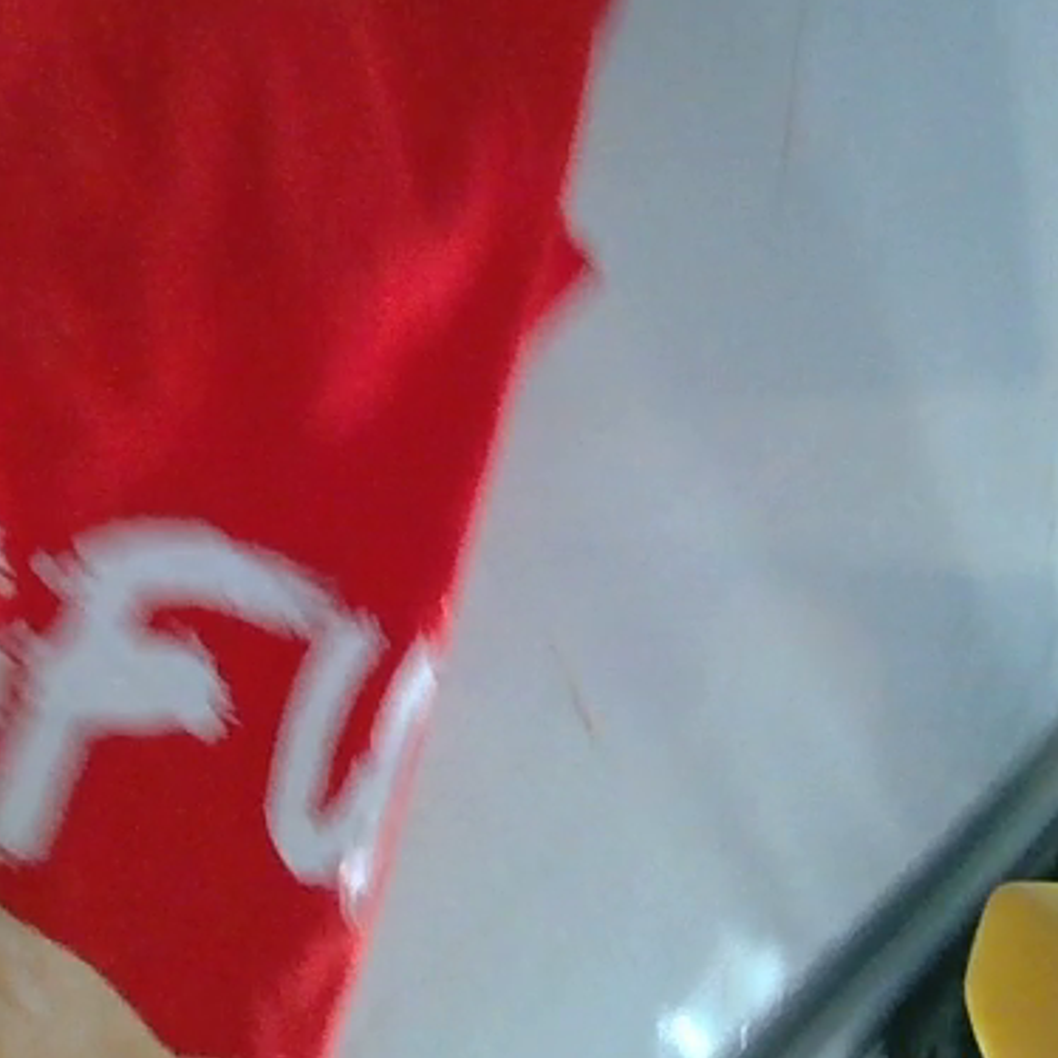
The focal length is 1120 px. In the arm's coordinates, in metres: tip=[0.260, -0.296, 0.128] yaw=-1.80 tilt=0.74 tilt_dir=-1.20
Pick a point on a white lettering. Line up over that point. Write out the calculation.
White lettering: pixel (151, 674)
Going straight down, the gripper lands at: (15, 718)
Gap right in the picture ~ 0.024 m
Gap up in the picture ~ 0.004 m
Picture right, in the arm's axes = (cos(yaw), sin(yaw)) = (cos(-1.80), sin(-1.80)) = (-0.227, -0.974)
Picture up, in the arm's axes = (-sin(yaw), cos(yaw)) = (0.974, -0.227)
Move = gap right * picture right + gap up * picture up = 0.024 * (-0.227, -0.974) + 0.004 * (0.974, -0.227) = (-0.002, -0.024) m
Target = tip + move = (0.260, -0.296) + (-0.002, -0.024) = (0.258, -0.320) m
Distance to move = sqrt((-0.002)**2 + (-0.024)**2) = 0.024 m
Already lined up (within 0.02 m)? 0.024 >= 0.02, so no
